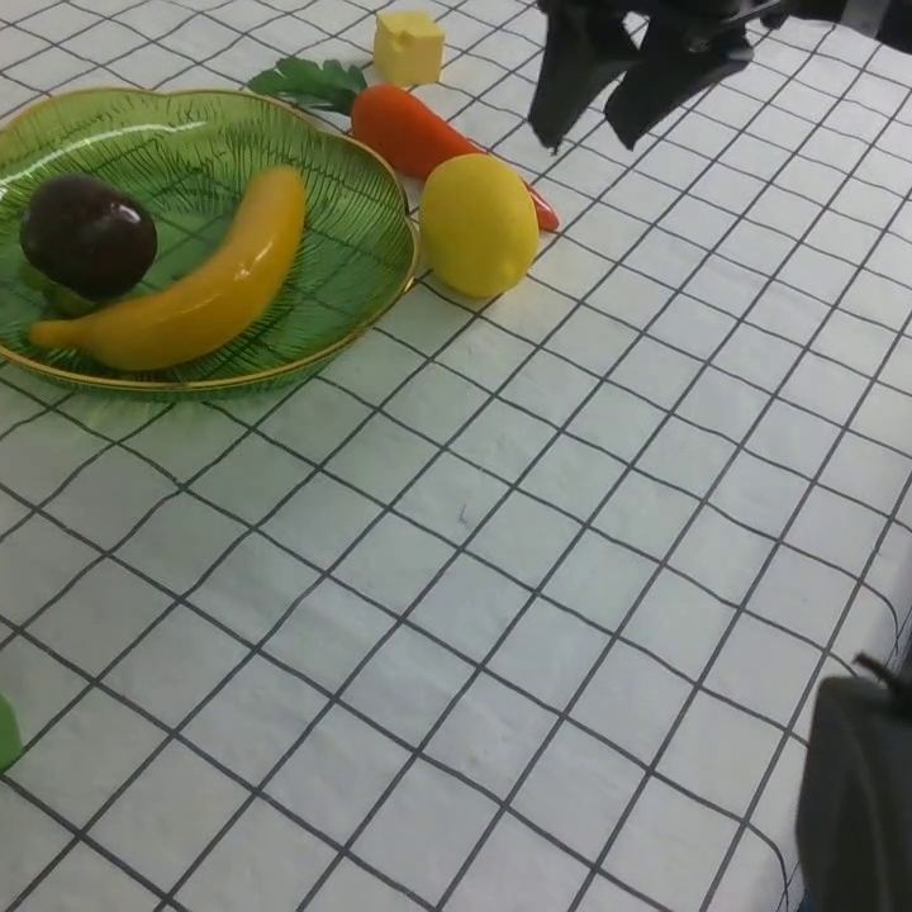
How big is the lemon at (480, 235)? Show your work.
Physical size ≈ 7.4 cm
Edges: (466, 154), (491, 295)
Size in the image = √((491 - 466)² + (295 - 154)²) = 143 px
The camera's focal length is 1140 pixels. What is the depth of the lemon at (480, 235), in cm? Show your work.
Distance from the camera = focal length · physical size / size in the image = 1140 · 7.4 / 143 = 59.0 cm
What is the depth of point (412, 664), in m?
0.479
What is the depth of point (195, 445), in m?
0.547
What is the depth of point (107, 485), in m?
0.524
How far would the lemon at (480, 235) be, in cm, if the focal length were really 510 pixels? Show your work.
Distance from the camera = focal length · physical size / size in the image = 510 · 7.4 / 143 = 26.4 cm
